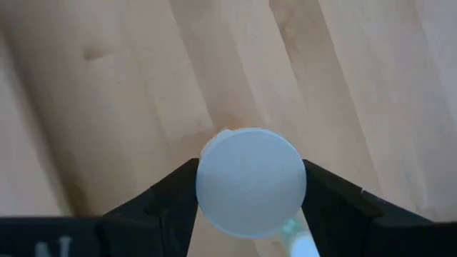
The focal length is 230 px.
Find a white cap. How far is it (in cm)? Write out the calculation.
Position in the image: (251, 175)
Endpoints: (251, 128), (251, 238)
Size in the image = 238 − 128 = 110 px
True size ≈ 4.5 cm
Distance = focal length × true size / size in the image = 230 × 4.5 / 110 = 9.4 cm
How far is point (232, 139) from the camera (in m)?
0.089
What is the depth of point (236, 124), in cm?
23.1
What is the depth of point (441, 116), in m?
0.240
